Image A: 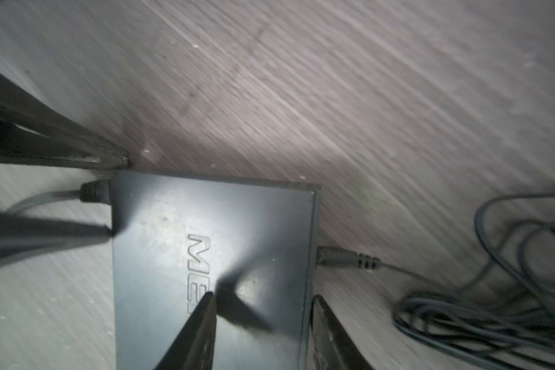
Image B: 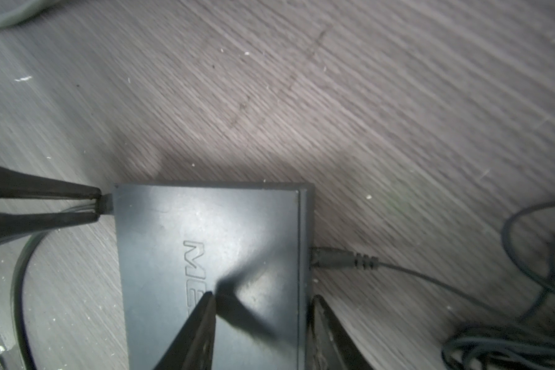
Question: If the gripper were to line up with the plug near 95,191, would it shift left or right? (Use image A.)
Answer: left

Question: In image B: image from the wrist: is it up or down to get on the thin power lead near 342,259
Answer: up

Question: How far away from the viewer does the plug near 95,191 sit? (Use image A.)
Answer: 4.4 inches

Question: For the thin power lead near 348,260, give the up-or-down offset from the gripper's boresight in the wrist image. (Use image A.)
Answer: up: 0.7 inches

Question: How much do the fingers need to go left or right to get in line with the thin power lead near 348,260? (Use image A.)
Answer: right: 1.4 inches

